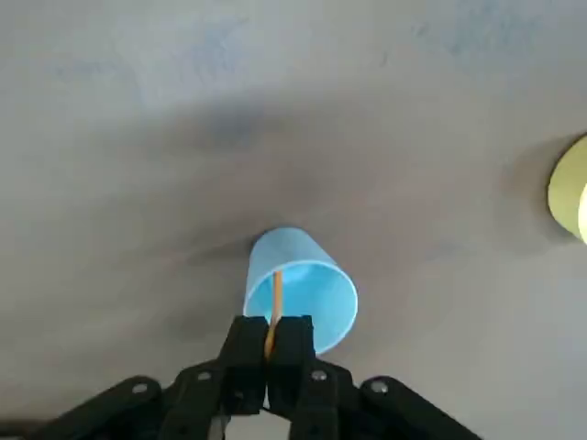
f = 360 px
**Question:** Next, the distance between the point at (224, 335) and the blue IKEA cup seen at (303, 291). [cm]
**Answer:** About 8.8 centimetres

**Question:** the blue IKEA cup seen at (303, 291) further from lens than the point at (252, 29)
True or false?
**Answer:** True

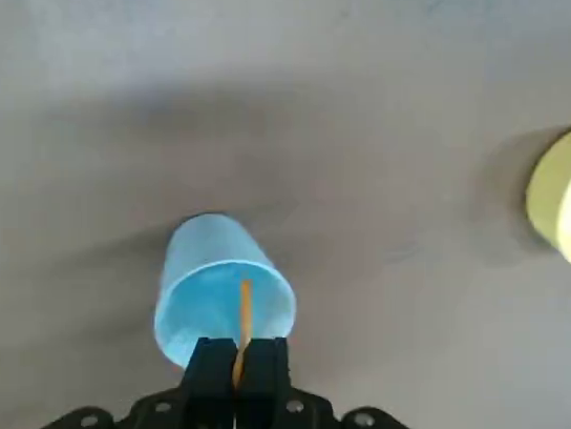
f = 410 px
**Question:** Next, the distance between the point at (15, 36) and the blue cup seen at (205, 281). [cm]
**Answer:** About 18.2 centimetres

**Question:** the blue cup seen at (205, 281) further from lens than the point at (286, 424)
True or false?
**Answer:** True

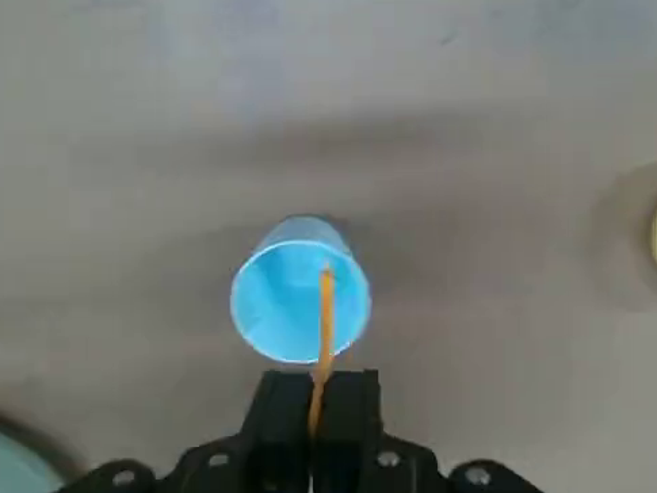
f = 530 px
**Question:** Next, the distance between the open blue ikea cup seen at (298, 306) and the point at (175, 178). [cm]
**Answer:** About 12.0 centimetres

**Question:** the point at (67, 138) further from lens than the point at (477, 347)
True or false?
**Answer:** False

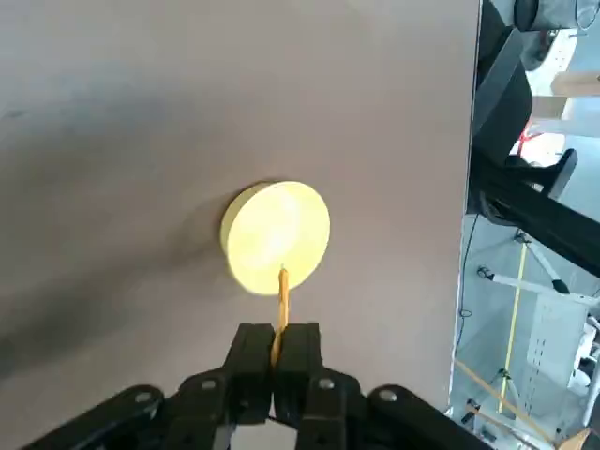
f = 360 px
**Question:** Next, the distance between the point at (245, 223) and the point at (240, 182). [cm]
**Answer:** About 4.3 centimetres

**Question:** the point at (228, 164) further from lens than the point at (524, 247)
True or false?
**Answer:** False

